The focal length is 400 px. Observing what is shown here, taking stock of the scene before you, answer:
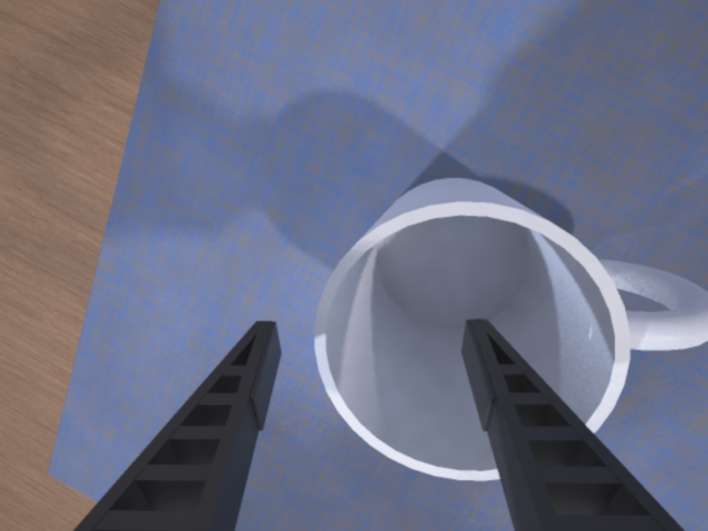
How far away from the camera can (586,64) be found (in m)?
0.158

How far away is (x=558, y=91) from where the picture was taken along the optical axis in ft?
0.532

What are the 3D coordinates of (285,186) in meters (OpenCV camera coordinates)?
(-0.033, -0.038, 0.195)

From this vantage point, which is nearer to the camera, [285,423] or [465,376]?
[465,376]

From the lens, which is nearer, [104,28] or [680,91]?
[680,91]

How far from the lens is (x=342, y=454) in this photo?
230 mm

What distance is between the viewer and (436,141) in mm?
176

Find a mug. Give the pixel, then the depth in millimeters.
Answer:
(495, 278), 183 millimeters

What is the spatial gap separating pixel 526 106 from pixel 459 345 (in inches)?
4.09

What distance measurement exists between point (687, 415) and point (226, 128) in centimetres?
25.4

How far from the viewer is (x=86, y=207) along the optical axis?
125.8 centimetres

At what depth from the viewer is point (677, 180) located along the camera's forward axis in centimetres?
16.2

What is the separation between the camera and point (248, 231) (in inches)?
8.10

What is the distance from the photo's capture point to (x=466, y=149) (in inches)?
6.88

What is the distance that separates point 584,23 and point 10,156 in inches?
64.32

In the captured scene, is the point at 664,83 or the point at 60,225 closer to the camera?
the point at 664,83

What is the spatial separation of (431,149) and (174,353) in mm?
183

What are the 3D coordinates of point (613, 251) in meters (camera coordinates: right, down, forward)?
(0.112, -0.006, 0.173)
